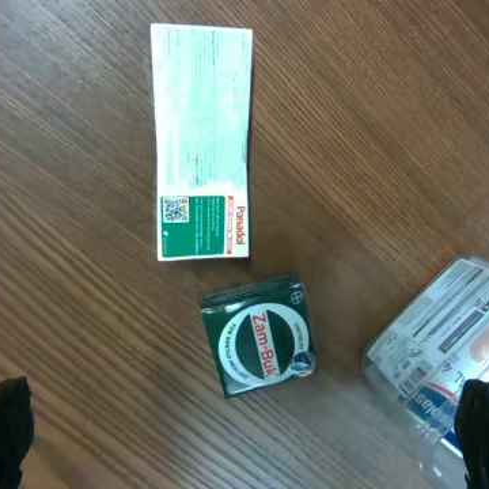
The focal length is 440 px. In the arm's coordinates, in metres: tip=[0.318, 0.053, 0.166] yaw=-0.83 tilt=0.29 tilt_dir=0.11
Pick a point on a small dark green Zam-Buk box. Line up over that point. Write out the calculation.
Small dark green Zam-Buk box: at (256, 318)
Where the gripper would land: (198, 245)
Gap right in the image ≈ 0.032 m
Gap up in the image ≈ -0.046 m
Image right, in the arm's axes = (cos(yaw), sin(yaw)) = (cos(-0.83), sin(-0.83)) = (0.675, -0.738)
Image up, in the arm's axes = (-sin(yaw), cos(yaw)) = (0.738, 0.675)
Move = gap right · image right + gap up · image up = 0.032 · (0.675, -0.738) + (-0.046) · (0.738, 0.675) = (-0.012, -0.055) m
New position = tip + move = (0.318, 0.053) + (-0.012, -0.055) = (0.306, -0.002) m
Distance to move = √((-0.012)² + (-0.055)²) = 0.056 m
Already lined up (within 0.02 m)? 0.056 ≥ 0.02, so no
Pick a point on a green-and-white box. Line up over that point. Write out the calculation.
Green-and-white box: at (201, 55)
Where the gripper would land: (198, 245)
Gap right in the image ≈ 0.003 m
Gap up in the image ≈ 0.097 m
Image right, in the arm's axes = (cos(yaw), sin(yaw)) = (cos(-0.83), sin(-0.83)) = (0.675, -0.738)
Image up, in the arm's axes = (-sin(yaw), cos(yaw)) = (0.738, 0.675)
Move = gap right · image right + gap up · image up = 0.003 · (0.675, -0.738) + 0.097 · (0.738, 0.675) = (0.074, 0.063) m
New position = tip + move = (0.318, 0.053) + (0.074, 0.063) = (0.392, 0.116) m
Distance to move = √(0.074² + 0.063²) = 0.097 m
Already lined up (within 0.02 m)? 0.097 ≥ 0.02, so no
